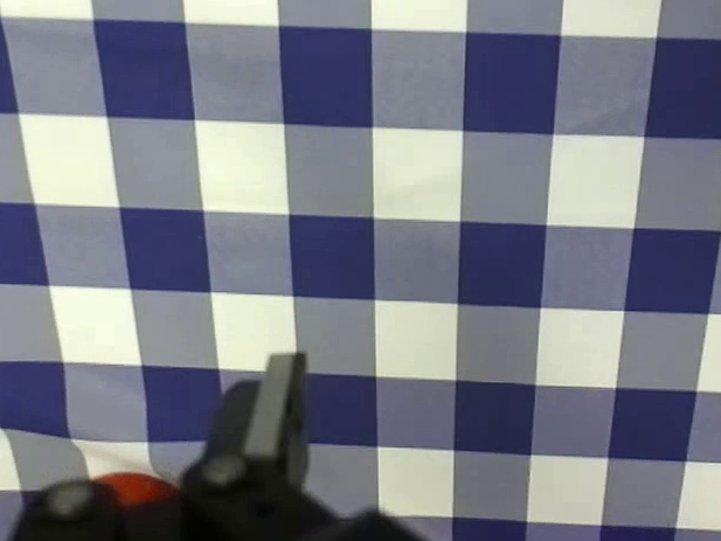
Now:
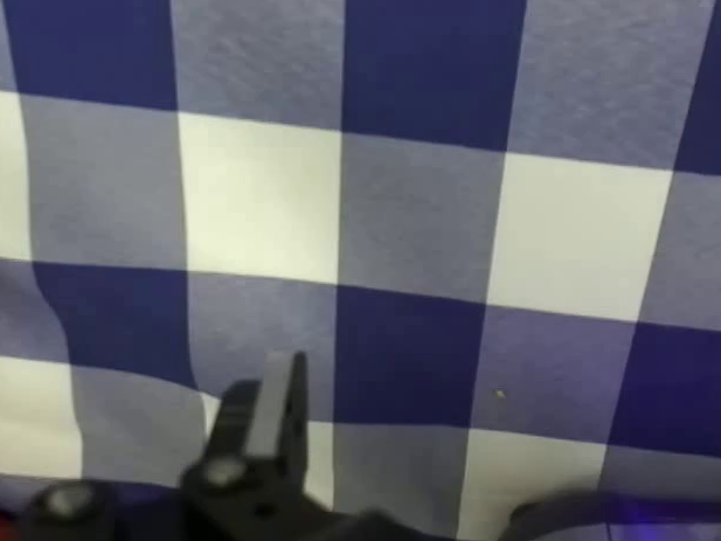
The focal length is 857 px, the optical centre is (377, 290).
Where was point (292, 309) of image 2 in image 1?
[437, 534]
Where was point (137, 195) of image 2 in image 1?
[363, 488]
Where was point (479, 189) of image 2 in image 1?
[525, 476]
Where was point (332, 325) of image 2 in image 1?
[457, 540]
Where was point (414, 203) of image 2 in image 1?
[495, 483]
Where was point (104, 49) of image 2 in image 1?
[352, 428]
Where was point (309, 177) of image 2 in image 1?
[445, 475]
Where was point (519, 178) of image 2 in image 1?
[543, 470]
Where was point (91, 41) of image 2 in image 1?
[346, 426]
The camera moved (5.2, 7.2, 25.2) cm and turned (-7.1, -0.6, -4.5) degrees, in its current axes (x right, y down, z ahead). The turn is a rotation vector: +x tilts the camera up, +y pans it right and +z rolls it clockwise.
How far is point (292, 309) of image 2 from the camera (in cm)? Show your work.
Match in image 1: (437, 534)
Lens distortion: small
Without the rotation = (437, 534) rotated by (7.1, 0.6, 4.5) degrees = (430, 427)
Disparity in x = 430 - 292 = 138 px
Pixels from centre = 430 - 377 = 53 px
Depth = (focal length * move right - pixels from centre * move ahead) / disparity = (857 * 5.2 - 53 * 25.2) / 138 = (4456.4 - 1335.6) / 138 = 3120.8 / 138 = 22.6 cm
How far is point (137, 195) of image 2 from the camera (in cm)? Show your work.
Match in image 1: (363, 488)
Lens distortion: small
Without the rotation = (363, 488) rotated by (7.1, 0.6, 4.5) degrees = (361, 377)
Disparity in x = 361 - 137 = 224 px
Pixels from centre = 361 - 377 = -16 px
Depth = (focal length * move right - pixels from centre * move ahead) / disparity = (857 * 5.2 - (-16) * 25.2) / 224 = (4456.4 - (-403.2)) / 224 = 4859.6 / 224 = 21.7 cm
